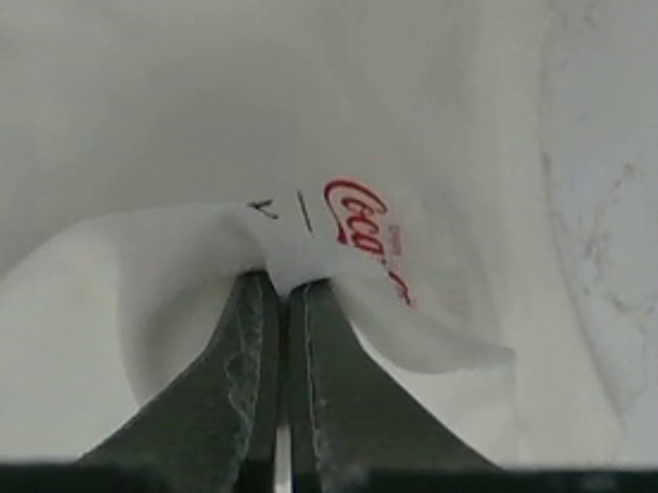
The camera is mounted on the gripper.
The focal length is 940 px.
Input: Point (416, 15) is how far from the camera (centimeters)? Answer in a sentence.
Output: Along the camera's viewing axis, point (416, 15) is 30.2 cm out.
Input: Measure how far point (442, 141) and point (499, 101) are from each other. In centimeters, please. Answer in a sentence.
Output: Point (442, 141) and point (499, 101) sit about 2.4 cm from each other.
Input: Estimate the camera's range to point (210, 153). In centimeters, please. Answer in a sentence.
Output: Point (210, 153) has a depth from the camera of 29.7 cm.
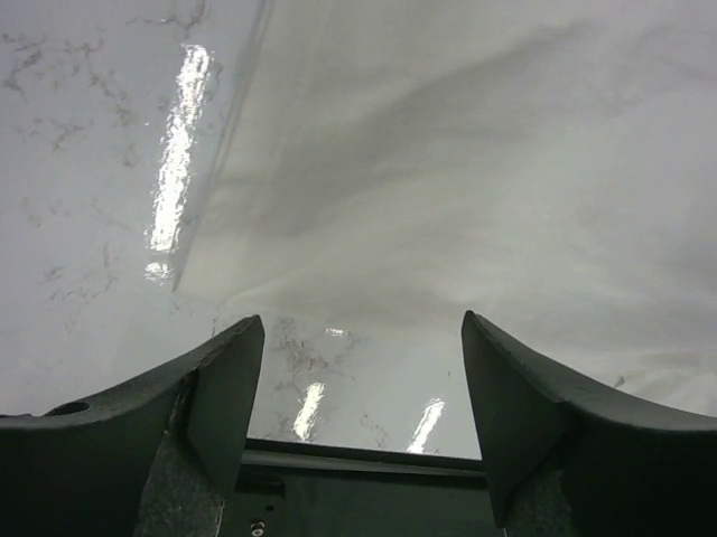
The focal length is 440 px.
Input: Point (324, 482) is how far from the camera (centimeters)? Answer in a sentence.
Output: Along the camera's viewing axis, point (324, 482) is 34.2 cm out.
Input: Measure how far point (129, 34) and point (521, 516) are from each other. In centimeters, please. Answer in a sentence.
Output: Point (129, 34) and point (521, 516) sit about 23.6 cm from each other.
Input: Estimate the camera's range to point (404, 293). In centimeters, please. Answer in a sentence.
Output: Point (404, 293) has a depth from the camera of 28.3 cm.
